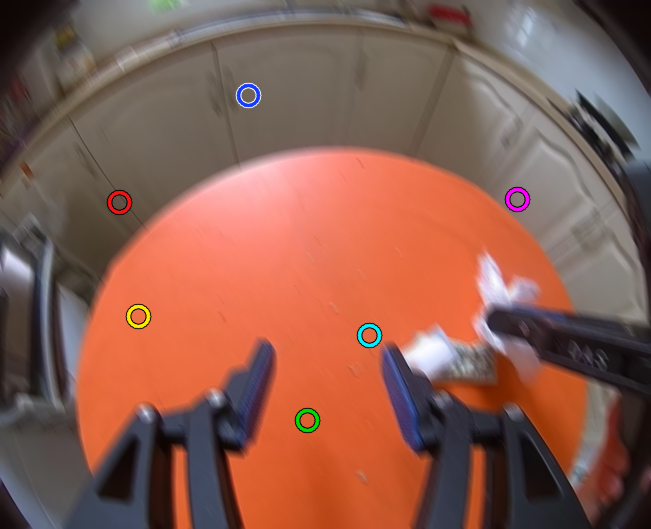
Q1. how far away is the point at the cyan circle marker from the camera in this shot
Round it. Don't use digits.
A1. twenty centimetres

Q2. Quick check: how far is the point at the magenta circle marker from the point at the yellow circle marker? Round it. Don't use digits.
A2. one hundred nine centimetres

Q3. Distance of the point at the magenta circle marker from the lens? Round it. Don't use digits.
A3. seventy-two centimetres

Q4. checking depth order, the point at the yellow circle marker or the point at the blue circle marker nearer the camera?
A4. the point at the yellow circle marker

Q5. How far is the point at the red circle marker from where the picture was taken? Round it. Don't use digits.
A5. sixty-three centimetres

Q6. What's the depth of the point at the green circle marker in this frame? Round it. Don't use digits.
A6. seventeen centimetres

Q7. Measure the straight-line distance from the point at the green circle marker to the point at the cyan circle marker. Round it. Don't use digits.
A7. eight centimetres

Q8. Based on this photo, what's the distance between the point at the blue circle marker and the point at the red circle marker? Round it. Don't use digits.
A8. fifty-six centimetres

